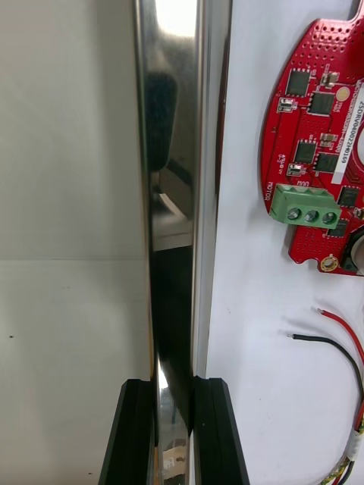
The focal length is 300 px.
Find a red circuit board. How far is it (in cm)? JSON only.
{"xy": [318, 152], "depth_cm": 9.8}
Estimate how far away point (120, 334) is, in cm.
12.3
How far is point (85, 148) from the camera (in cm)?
8.9
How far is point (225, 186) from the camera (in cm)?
10.2
